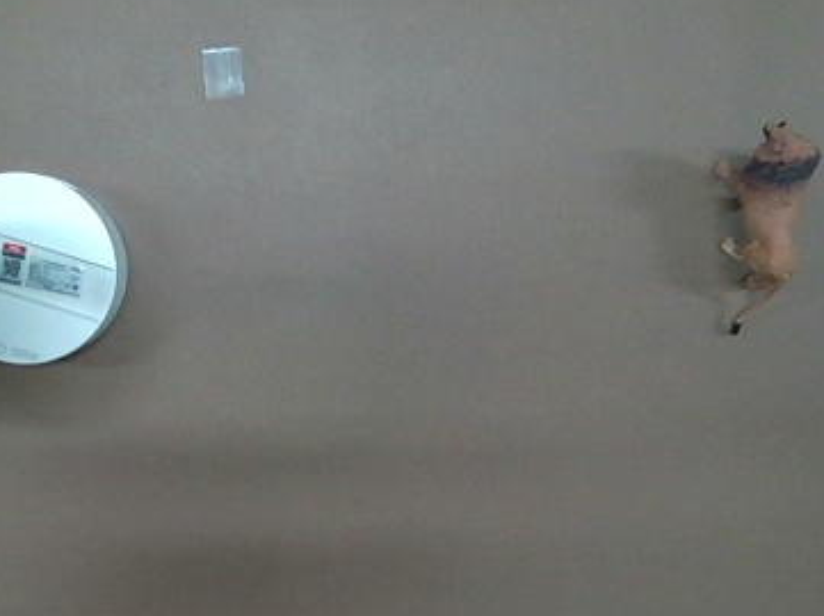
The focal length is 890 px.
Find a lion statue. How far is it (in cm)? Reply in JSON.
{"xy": [770, 188], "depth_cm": 51.0}
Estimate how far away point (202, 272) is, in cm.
57.1
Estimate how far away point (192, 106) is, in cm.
55.3
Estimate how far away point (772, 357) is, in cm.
58.0
